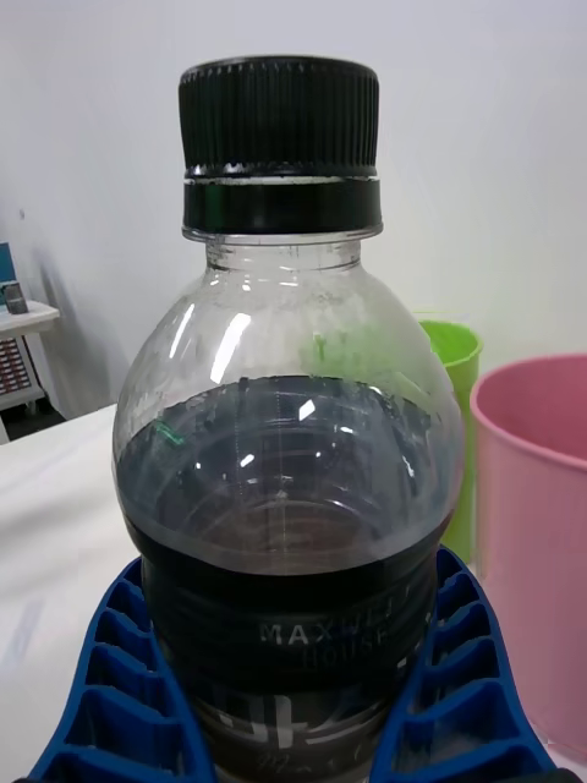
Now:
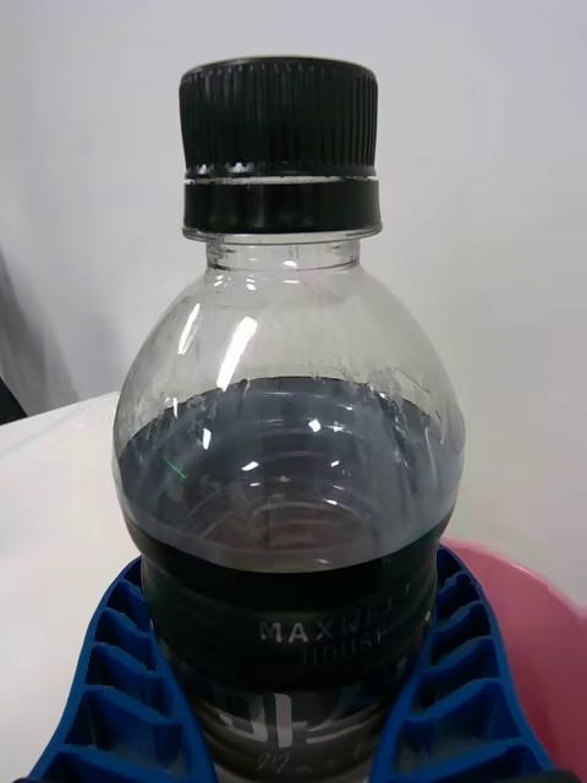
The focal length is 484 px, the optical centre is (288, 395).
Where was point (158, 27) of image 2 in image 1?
[232, 22]
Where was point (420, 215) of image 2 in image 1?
[508, 110]
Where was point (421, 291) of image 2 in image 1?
[514, 179]
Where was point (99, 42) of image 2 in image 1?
[171, 53]
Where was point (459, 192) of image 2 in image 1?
[546, 76]
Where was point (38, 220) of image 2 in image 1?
[103, 239]
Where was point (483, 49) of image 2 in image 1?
out of view
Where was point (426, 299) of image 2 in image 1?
[520, 184]
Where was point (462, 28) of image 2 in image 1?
out of view
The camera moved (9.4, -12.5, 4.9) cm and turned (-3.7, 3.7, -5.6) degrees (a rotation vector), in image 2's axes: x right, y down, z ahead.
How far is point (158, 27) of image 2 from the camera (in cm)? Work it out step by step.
Same point in image 1: (232, 22)
Lens distortion: too large to triangulate
Depth by eye ~ 59.0 cm
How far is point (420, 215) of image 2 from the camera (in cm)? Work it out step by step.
Same point in image 1: (508, 110)
Lens distortion: small
Corrected for the turn = (508, 110) rotated by (3.7, -3.7, 5.6) degrees = (507, 97)
Parallax in y = 97 - 215 = -118 px
Pixels from centre = 97 - 395 = -298 px
Depth = (focal length * move down - pixels from centre * move ahead) / parallax = (484 * (-12.5) - (-298) * 4.9) / (-118) = (-6050 - (-1460.2)) / (-118) = -4589.8 / (-118) = 38.9 cm
